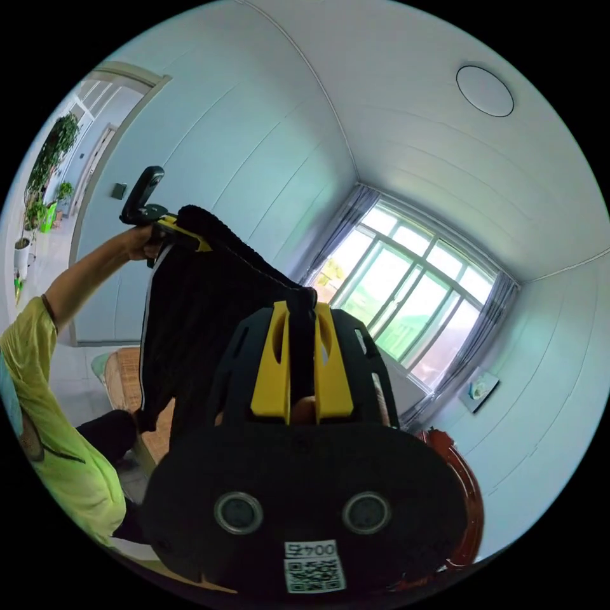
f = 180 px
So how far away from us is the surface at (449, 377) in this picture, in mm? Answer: About 1867 millimeters.
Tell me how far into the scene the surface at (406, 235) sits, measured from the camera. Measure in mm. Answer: About 2377 millimeters.
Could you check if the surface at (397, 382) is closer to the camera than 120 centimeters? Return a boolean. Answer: False
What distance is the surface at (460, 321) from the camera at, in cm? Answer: About 196 centimeters.
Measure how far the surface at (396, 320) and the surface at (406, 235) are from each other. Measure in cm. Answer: About 134 centimeters.
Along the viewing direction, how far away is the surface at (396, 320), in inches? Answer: About 93 inches.
